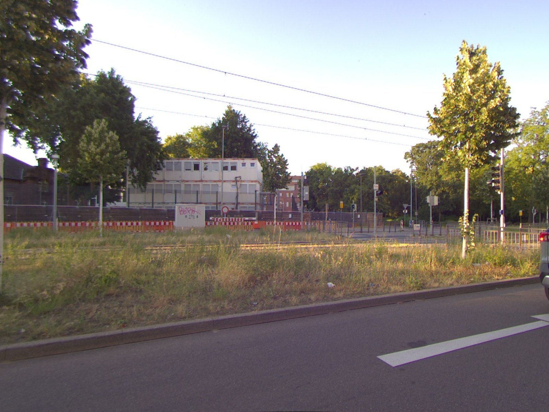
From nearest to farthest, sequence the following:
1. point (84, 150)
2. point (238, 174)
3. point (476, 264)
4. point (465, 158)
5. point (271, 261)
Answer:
point (271, 261)
point (476, 264)
point (465, 158)
point (84, 150)
point (238, 174)

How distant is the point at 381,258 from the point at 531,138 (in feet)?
243

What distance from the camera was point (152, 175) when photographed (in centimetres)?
4185

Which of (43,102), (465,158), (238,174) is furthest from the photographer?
(238,174)

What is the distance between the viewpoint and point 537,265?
188 inches

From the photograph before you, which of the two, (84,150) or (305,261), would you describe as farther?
(84,150)

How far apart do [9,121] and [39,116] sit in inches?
1418

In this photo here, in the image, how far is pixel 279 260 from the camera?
23.3ft

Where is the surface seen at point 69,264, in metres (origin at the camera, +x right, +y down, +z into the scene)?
(-3.73, 1.03, 6.46)

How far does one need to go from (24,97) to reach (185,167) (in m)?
40.5

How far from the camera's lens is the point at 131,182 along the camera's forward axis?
126ft

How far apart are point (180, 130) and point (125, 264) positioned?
68.2m

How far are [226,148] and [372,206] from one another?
24274 millimetres

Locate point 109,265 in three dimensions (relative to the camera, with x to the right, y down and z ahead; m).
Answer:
(-3.34, 1.16, 7.13)

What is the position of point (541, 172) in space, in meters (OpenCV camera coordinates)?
(27.37, -3.25, 32.86)

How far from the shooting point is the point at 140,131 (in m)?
36.2

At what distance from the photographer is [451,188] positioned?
60.0 meters

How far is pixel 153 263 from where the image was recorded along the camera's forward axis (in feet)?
27.5

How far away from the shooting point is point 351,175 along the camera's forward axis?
7337cm

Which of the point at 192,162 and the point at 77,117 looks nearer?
the point at 77,117

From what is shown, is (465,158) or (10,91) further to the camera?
(465,158)

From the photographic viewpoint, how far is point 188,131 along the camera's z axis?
72.4 meters

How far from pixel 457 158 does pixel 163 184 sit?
40936 mm
